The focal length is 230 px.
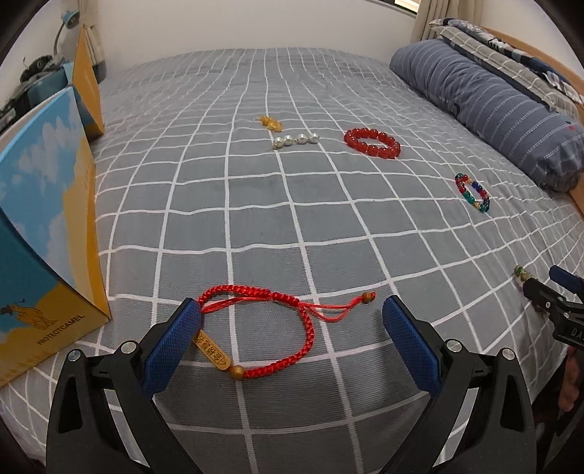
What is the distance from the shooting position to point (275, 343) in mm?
108

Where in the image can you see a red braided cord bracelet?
[278, 321]

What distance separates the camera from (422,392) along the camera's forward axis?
0.086 metres

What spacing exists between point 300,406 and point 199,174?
0.194 metres

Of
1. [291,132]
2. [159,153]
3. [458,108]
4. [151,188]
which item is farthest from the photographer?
[458,108]

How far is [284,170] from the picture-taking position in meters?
0.198

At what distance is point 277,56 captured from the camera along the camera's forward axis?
2.348ft

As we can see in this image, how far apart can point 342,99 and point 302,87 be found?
122mm

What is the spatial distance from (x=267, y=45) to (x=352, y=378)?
122.7 centimetres

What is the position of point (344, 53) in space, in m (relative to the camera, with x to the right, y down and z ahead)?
(0.259, -0.900, 0.817)

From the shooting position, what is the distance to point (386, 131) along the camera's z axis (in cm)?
30.6

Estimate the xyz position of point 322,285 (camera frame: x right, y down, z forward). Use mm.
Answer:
(18, 29, 133)

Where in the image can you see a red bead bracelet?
(372, 143)

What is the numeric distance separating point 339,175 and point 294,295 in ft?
0.402

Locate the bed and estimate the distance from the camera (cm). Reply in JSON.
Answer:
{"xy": [256, 203], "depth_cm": 17.1}

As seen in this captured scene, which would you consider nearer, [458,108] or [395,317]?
[395,317]

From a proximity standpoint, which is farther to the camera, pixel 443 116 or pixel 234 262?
pixel 443 116

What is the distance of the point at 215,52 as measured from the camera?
0.729 m

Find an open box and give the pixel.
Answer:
(46, 225)

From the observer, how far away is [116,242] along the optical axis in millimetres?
134

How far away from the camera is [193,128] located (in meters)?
0.265
